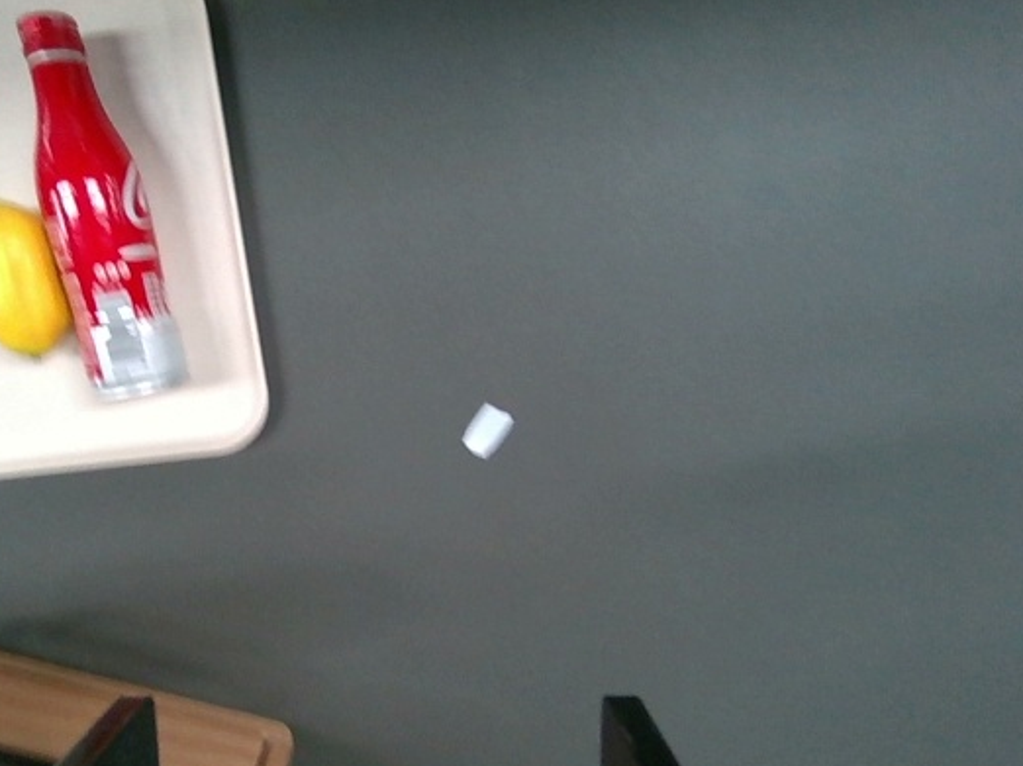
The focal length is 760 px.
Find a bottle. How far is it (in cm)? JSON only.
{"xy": [93, 204], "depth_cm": 36.9}
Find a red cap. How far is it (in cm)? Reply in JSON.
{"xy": [49, 28], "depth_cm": 35.9}
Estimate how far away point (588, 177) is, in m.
0.422
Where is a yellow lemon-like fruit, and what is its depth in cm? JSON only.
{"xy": [14, 294], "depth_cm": 38.9}
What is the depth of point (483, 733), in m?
0.510
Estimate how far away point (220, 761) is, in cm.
44.8
